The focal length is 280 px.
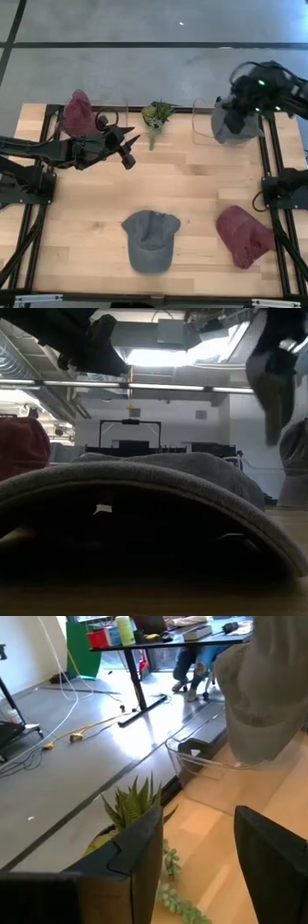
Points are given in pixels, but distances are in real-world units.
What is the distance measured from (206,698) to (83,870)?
325.5 cm

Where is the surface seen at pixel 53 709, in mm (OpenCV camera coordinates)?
(-1389, -836, 3932)

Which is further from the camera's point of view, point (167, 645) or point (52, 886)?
point (167, 645)

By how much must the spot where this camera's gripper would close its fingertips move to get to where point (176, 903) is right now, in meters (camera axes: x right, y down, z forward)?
(0.011, 0.140, 0.222)

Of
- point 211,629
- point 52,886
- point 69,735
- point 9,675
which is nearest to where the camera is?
point 52,886

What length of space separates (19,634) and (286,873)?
16.944 ft

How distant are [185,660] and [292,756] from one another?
117.78 inches

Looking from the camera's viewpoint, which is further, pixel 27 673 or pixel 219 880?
pixel 27 673

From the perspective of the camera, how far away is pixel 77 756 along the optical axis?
104.28 inches

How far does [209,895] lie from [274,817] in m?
0.160

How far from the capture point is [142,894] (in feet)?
0.235

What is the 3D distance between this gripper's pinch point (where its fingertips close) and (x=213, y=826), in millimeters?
337

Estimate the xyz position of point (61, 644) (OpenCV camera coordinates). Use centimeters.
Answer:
(-151.6, -205.5, 463.4)

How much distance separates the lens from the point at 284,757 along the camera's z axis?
19.41 inches

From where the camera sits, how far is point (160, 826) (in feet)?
0.312

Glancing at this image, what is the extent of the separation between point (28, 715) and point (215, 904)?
4.144 meters

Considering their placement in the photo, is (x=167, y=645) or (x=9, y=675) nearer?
(x=167, y=645)

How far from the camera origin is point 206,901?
13.08 inches

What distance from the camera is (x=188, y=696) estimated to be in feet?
10.589

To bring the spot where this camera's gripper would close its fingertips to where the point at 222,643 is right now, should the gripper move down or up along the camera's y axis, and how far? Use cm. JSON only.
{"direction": "up", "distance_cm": 83.0}

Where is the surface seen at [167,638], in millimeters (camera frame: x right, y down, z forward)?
(108, -1045, 2204)

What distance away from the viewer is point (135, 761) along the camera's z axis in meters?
2.346

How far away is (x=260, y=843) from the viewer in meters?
0.077

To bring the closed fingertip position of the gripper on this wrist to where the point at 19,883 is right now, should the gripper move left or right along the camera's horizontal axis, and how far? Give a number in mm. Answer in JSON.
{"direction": "left", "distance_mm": 34}

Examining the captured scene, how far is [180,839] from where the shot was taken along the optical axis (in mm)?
423

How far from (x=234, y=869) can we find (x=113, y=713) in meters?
3.127

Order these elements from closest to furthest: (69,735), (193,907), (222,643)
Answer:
(193,907), (222,643), (69,735)
